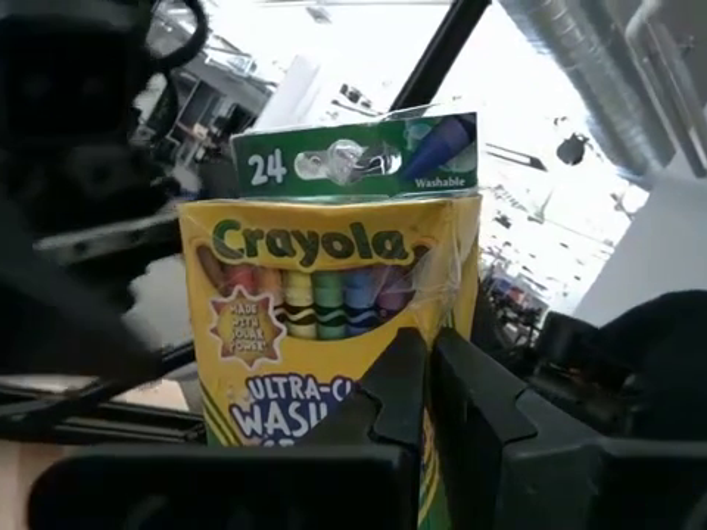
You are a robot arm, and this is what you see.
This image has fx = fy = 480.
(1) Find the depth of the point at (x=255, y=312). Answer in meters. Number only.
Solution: 0.116
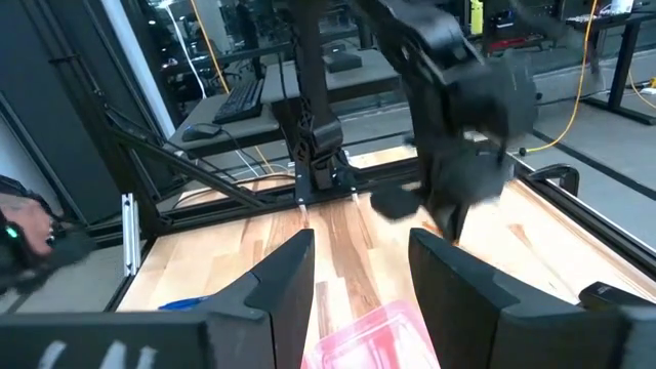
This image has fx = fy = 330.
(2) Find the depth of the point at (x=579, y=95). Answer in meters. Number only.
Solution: 3.186
